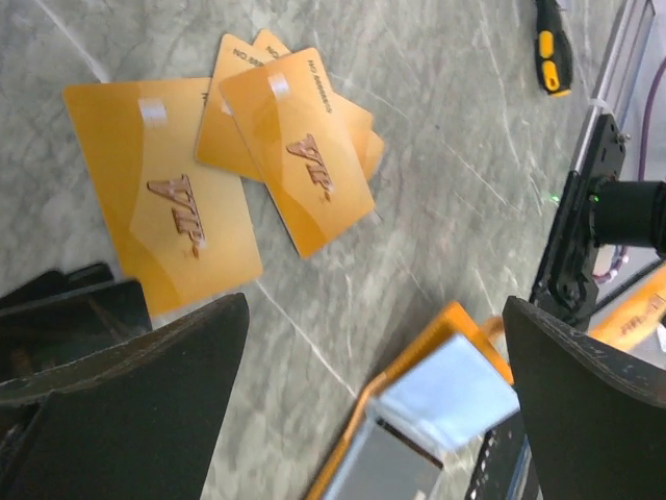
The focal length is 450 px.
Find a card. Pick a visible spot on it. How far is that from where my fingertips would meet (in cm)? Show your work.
Where the fingertips would meet: pixel (373, 305), depth ≈ 14.9 cm
Card: pixel (171, 200), depth ≈ 17.2 cm
Forward = object depth − fingertip depth = 17.2 − 14.9 = 2.3 cm
Right of the fingertips ≈ -7.9 cm
Down from the fingertips ≈ -3.8 cm
Straight-line distance = √(forward² + right² + down²) = √(2.3² + (-7.9)² + (-3.8)²) = 9.1 cm
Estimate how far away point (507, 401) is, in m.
0.293
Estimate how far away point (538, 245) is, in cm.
38.9
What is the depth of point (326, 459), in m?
0.241
